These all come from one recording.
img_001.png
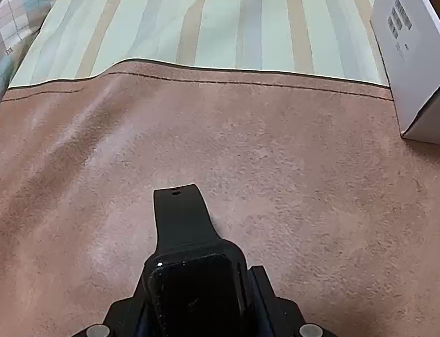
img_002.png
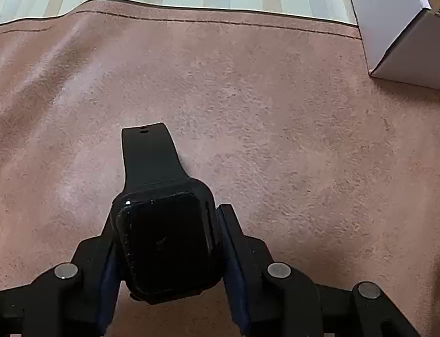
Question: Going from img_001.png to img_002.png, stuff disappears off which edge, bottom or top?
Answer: top

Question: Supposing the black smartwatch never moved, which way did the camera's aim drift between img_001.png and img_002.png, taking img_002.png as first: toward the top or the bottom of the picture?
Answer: the top

